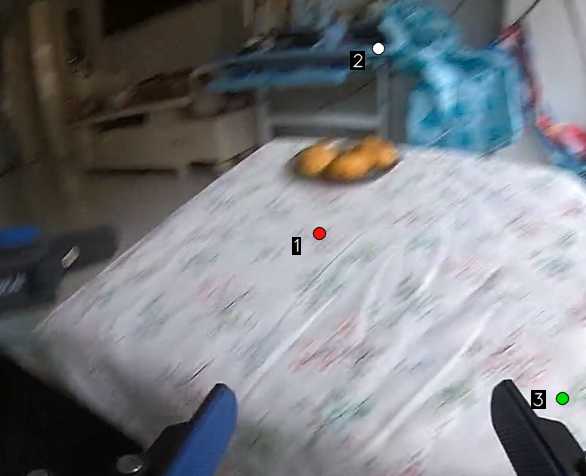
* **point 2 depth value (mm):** 1024
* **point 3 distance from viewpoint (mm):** 154
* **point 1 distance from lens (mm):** 360
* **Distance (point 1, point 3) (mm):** 260
